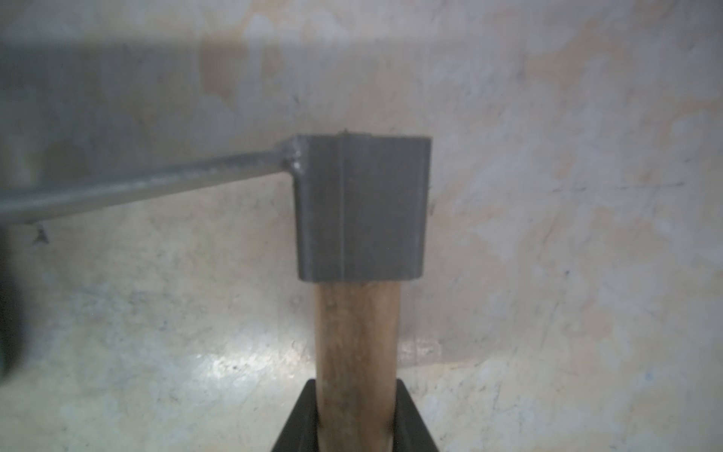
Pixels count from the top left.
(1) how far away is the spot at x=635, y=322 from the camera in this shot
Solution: 10.1cm
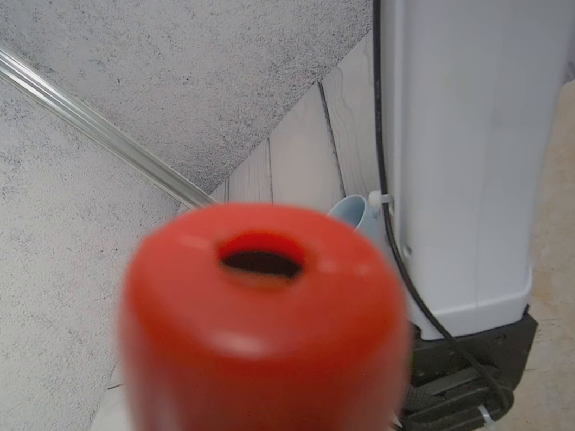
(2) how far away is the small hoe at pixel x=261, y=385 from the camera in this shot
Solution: 5.9cm
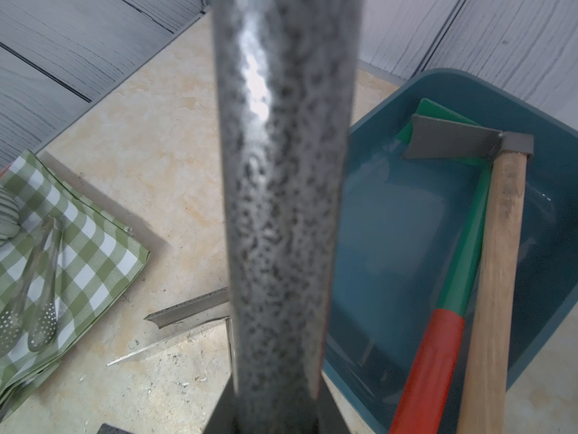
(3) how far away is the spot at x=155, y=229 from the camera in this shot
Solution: 33.9cm
